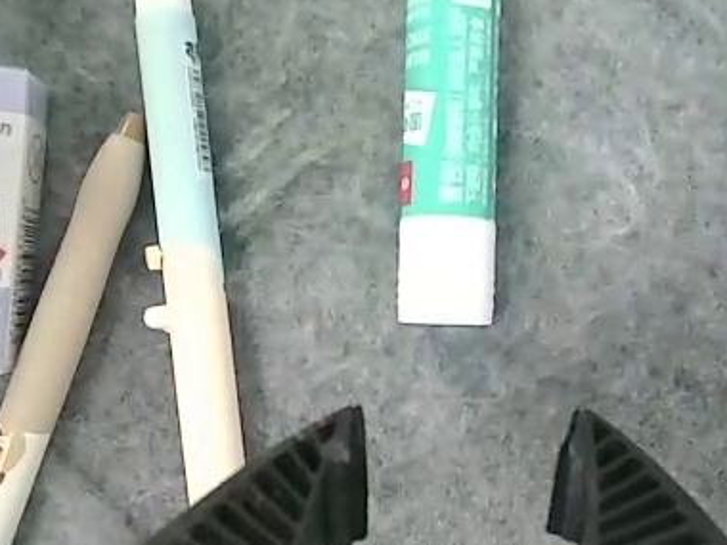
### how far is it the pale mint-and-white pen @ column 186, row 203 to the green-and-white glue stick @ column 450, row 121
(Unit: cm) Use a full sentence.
Measured in 3D, the distance from the pale mint-and-white pen @ column 186, row 203 to the green-and-white glue stick @ column 450, row 121 is 5.7 centimeters.

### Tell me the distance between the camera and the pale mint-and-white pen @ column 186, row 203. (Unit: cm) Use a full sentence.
The pale mint-and-white pen @ column 186, row 203 has a depth from the camera of 18.4 centimeters.

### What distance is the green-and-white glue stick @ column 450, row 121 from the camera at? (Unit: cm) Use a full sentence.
The green-and-white glue stick @ column 450, row 121 appears at a camera distance of 17.7 centimeters.

